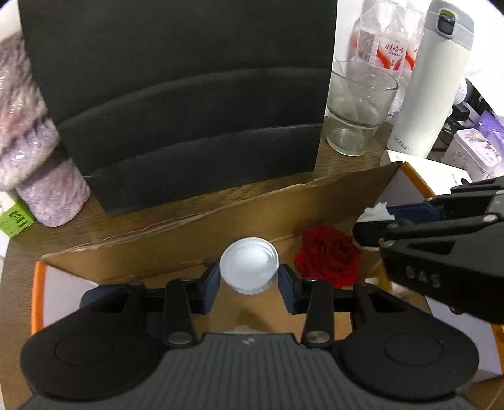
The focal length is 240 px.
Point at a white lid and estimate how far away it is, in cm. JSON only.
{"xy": [249, 265], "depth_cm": 14.8}
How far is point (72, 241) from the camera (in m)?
0.224
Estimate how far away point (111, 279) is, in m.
0.179
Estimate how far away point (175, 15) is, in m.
0.118
